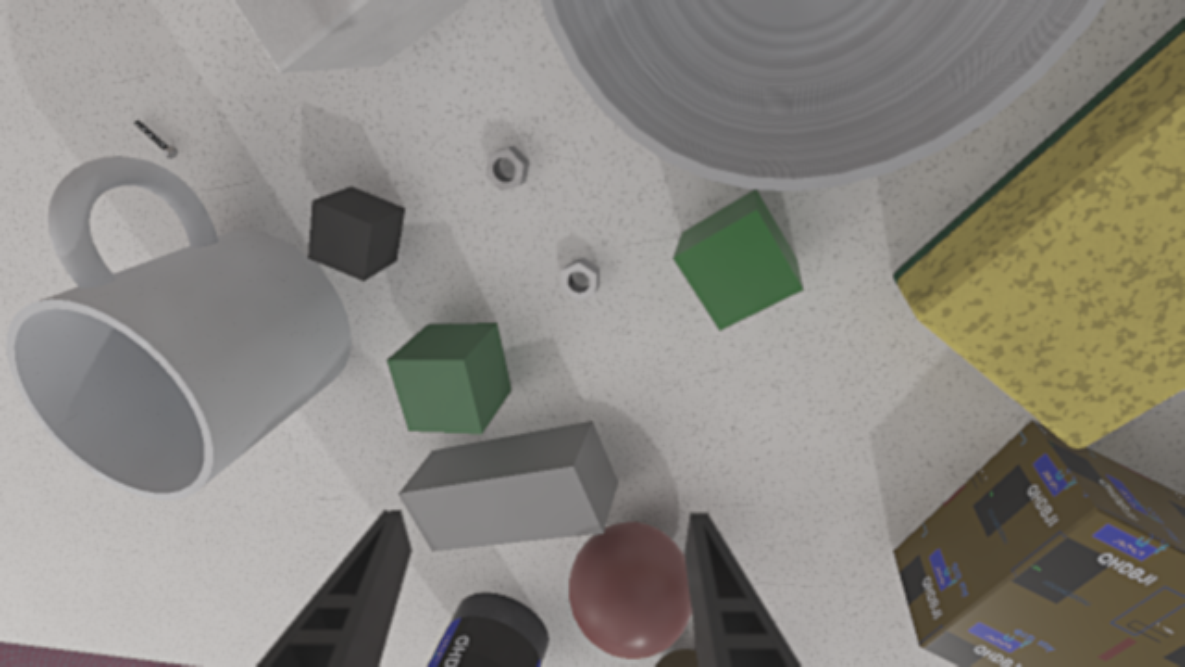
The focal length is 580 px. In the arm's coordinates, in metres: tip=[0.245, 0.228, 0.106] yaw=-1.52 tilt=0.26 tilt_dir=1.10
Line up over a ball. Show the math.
Ball: at (630, 590)
Where the gripper would land: (638, 312)
Offset right in the image ≈ 0.008 m
Offset up in the image ≈ -0.096 m
Image right, in the arm's axes = (cos(yaw), sin(yaw)) = (cos(-1.52), sin(-1.52)) = (0.051, -0.999)
Image up, in the arm's axes = (-sin(yaw), cos(yaw)) = (0.999, 0.051)
Move = offset right × image right + offset up × image up = 0.008 × (0.051, -0.999) + (-0.096) × (0.999, 0.051) = (-0.095, -0.013) m
Goal = tip + move = (0.245, 0.228) + (-0.095, -0.013) = (0.150, 0.215) m
Distance to move = √((-0.095)² + (-0.013)²) = 0.096 m
Lined up already (within 0.02 m)? 0.096 ≥ 0.02, so no
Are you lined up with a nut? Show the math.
Nut: at (573, 286)
Where the gripper would land: (638, 312)
Offset right in the image ≈ -0.024 m
Offset up in the image ≈ 0.009 m
Image right, in the arm's axes = (cos(yaw), sin(yaw)) = (cos(-1.52), sin(-1.52)) = (0.051, -0.999)
Image up, in the arm's axes = (-sin(yaw), cos(yaw)) = (0.999, 0.051)
Move = offset right × image right + offset up × image up = -0.024 × (0.051, -0.999) + 0.009 × (0.999, 0.051) = (0.008, 0.024) m
Goal = tip + move = (0.245, 0.228) + (0.008, 0.024) = (0.253, 0.252) m
Distance to move = √(0.008² + 0.024²) = 0.025 m
Lined up (within 0.02 m)? 0.025 ≥ 0.02, so no
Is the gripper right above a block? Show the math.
Block: at (737, 262)
Where the gripper would land: (638, 312)
Offset right in the image ≈ 0.034 m
Offset up in the image ≈ 0.032 m
Image right, in the arm's axes = (cos(yaw), sin(yaw)) = (cos(-1.52), sin(-1.52)) = (0.051, -0.999)
Image up, in the arm's axes = (-sin(yaw), cos(yaw)) = (0.999, 0.051)
Move = offset right × image right + offset up × image up = 0.034 × (0.051, -0.999) + 0.032 × (0.999, 0.051) = (0.034, -0.032) m
Goal = tip + move = (0.245, 0.228) + (0.034, -0.032) = (0.279, 0.196) m
Distance to move = √(0.034² + (-0.032)²) = 0.047 m
Lined up (within 0.02 m)? 0.047 ≥ 0.02, so no
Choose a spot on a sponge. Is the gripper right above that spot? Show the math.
Sponge: at (1076, 260)
Where the gripper would land: (638, 312)
Offset right in the image ≈ 0.115 m
Offset up in the image ≈ 0.041 m
Image right, in the arm's axes = (cos(yaw), sin(yaw)) = (cos(-1.52), sin(-1.52)) = (0.051, -0.999)
Image up, in the arm's axes = (-sin(yaw), cos(yaw)) = (0.999, 0.051)
Move = offset right × image right + offset up × image up = 0.115 × (0.051, -0.999) + 0.041 × (0.999, 0.051) = (0.047, -0.113) m
Goal = tip + move = (0.245, 0.228) + (0.047, -0.113) = (0.292, 0.115) m
Distance to move = √(0.047² + (-0.113)²) = 0.122 m
Lined up (within 0.02 m)? 0.122 ≥ 0.02, so no
